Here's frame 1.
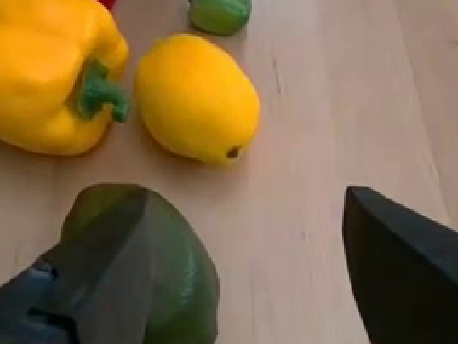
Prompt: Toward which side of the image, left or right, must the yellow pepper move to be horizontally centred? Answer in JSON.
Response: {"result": "right"}

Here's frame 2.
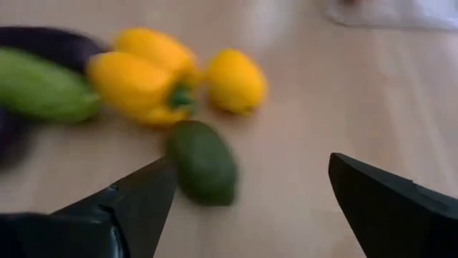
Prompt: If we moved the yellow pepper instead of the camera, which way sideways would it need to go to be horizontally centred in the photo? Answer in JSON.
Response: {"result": "right"}

